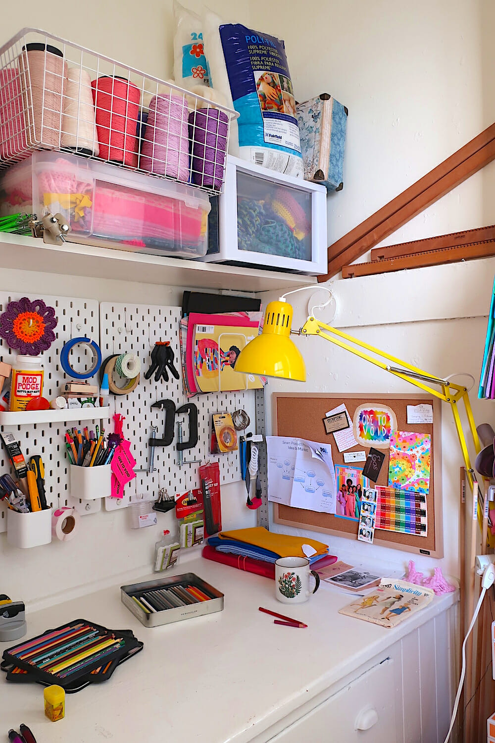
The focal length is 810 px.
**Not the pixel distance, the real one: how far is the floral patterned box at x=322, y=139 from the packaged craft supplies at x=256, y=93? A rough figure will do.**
Approximately 0.2 metres.

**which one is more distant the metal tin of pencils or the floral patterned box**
The floral patterned box is more distant.

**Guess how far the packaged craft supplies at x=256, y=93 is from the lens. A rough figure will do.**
Roughly 1.9 metres.

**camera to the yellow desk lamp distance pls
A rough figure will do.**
I'd estimate 1.6 metres.

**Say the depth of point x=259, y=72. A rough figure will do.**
About 1.9 metres from the camera.

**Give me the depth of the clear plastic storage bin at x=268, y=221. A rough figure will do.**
Looks like 1.9 metres.

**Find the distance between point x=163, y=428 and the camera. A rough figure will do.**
2.0 metres, roughly.

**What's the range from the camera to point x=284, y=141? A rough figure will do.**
Approximately 1.9 metres.

